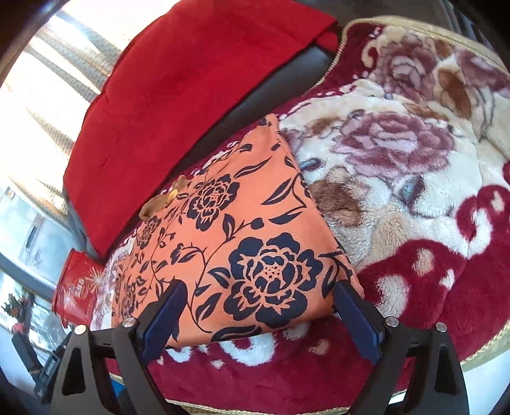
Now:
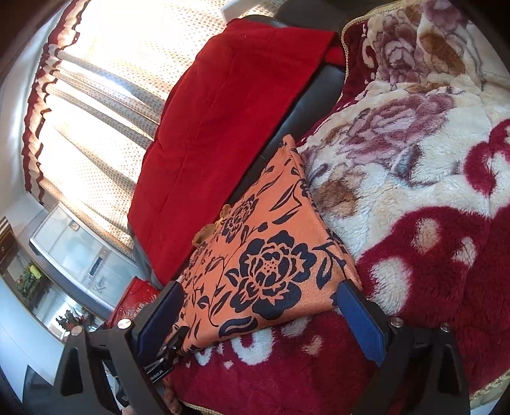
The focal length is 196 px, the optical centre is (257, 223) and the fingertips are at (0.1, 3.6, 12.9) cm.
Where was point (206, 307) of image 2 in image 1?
[185, 307]
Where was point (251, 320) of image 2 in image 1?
[255, 329]
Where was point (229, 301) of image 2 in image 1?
[221, 305]
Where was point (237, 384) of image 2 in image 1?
[234, 382]
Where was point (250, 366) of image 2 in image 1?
[250, 367]
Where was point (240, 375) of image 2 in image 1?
[237, 374]
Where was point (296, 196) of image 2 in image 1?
[297, 194]
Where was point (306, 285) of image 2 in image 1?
[312, 293]
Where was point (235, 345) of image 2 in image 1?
[225, 346]
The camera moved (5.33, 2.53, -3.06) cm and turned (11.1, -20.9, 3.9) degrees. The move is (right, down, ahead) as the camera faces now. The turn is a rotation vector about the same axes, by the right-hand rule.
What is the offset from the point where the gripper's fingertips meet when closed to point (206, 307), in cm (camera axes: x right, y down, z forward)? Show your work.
In image 1: (185, 307)
Lens distortion: large, but it has little effect on this depth
Corrected for the turn = (185, 307) rotated by (-11.1, 20.9, -3.9) degrees = (263, 352)
Shift in x = 263 - 206 = 57 px
Pixels from centre = 263 - 257 = 6 px
Depth = (focal length * move right - pixels from centre * move ahead) / shift = (196 * 5.33 - 6 * (-3.06)) / 57 = (1044.68 - (-18.36)) / 57 = 1063.04 / 57 = 18.6 cm
Right of the camera: about -5.4 cm
Down from the camera: about 8.7 cm
From the fingertips = (right, down, depth) - fingertips = (-5.4, 8.7, 18.6) - (0.1, 3.6, 12.9) = (-5.5, 5.1, 5.7) cm
Between the fingers? no
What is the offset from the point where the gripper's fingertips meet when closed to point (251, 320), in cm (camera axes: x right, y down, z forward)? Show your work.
In image 1: (255, 329)
Lens distortion: large, but it has little effect on this depth
Corrected for the turn = (255, 329) rotated by (-11.1, 20.9, -3.9) degrees = (346, 394)
Shift in x = 346 - 251 = 95 px
Pixels from centre = 346 - 257 = 89 px
Depth = (focal length * move right - pixels from centre * move ahead) / shift = (196 * 5.33 - 89 * (-3.06)) / 95 = (1044.68 - (-272.34)) / 95 = 1317.02 / 95 = 13.9 cm
Right of the camera: about -0.5 cm
Down from the camera: about 7.6 cm
From the fingertips = (right, down, depth) - fingertips = (-0.5, 7.6, 13.9) - (0.1, 3.6, 12.9) = (-0.6, 4.0, 1.0) cm
Between the fingers? no
